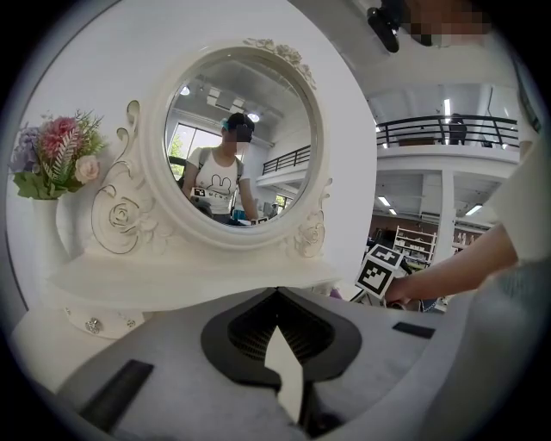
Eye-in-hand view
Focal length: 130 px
distance from camera to the spot at pixel (199, 276) (inches) = 9.2
deeper of the spot at pixel (201, 248) and the spot at pixel (163, 170) = spot at pixel (201, 248)
range to the spot at pixel (313, 145) (inches) = 17.4
the spot at pixel (361, 258) depth (inches) = 35.2
the spot at pixel (379, 300) or the spot at pixel (321, 176) in front = spot at pixel (379, 300)
est. distance the spot at pixel (201, 248) to the spot at pixel (313, 145) (inches) = 19.8
the spot at pixel (361, 258) to the spot at pixel (163, 170) straight line (inches) = 47.0
true distance the spot at pixel (321, 176) to the spot at pixel (199, 276) (inches) = 18.1
